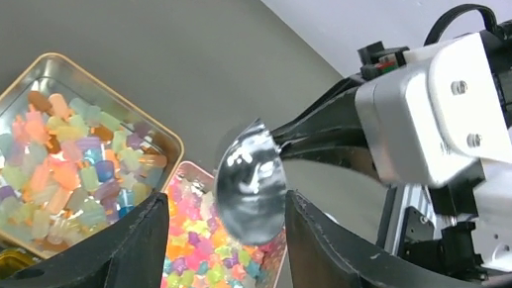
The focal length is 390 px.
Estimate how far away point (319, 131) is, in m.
0.24
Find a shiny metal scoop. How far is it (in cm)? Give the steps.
Position in the image: (252, 185)
Edges: (251, 125), (251, 244)
Size in the image = 244 - 125 = 119 px
Physical size ≈ 7.5 cm
Depth = focal length * physical size / size in the image = 390 * 7.5 / 119 = 24.6 cm
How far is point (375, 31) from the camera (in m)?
0.70
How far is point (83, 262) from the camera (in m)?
0.08
